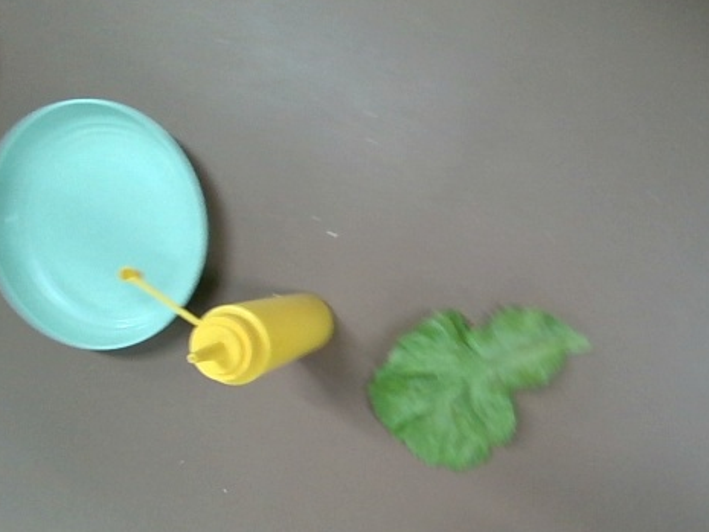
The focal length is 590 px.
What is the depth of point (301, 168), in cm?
46.4
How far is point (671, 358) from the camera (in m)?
0.440
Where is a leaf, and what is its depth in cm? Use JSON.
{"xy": [449, 378], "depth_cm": 45.6}
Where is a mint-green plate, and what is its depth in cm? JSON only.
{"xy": [90, 192], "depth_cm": 49.0}
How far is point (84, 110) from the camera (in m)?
0.466
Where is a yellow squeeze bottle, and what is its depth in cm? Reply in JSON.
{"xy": [240, 340], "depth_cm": 33.3}
